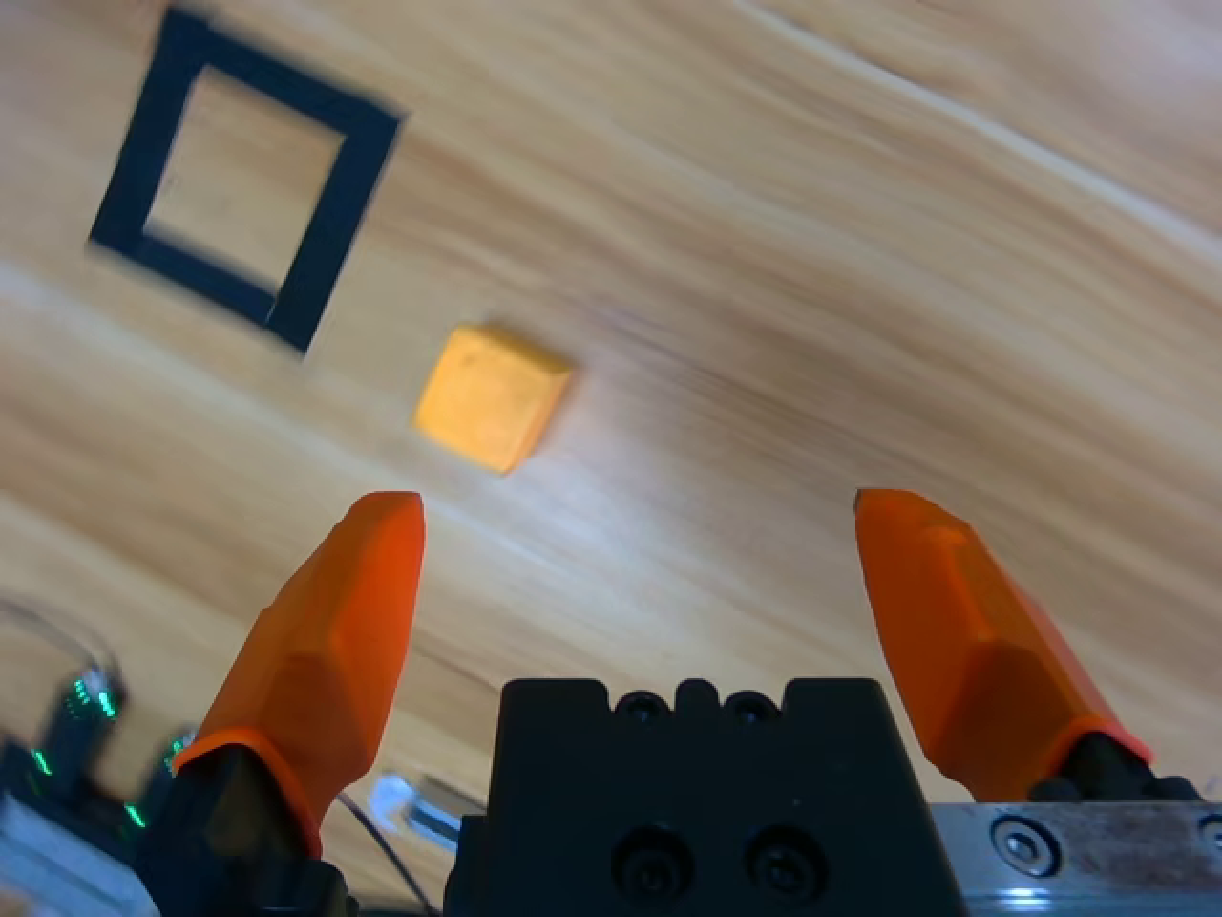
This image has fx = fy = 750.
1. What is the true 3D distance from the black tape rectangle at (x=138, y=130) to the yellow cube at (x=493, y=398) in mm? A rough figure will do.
roughly 185 mm
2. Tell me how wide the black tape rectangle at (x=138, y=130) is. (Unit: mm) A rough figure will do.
It measures about 101 mm.
